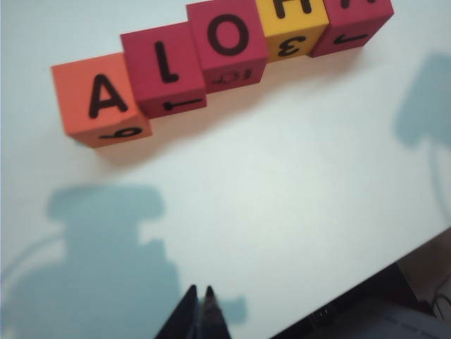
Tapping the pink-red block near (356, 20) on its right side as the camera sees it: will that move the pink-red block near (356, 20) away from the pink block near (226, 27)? no
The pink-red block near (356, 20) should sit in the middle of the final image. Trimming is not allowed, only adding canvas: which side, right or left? right
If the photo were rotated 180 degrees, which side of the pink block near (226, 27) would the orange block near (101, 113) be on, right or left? right
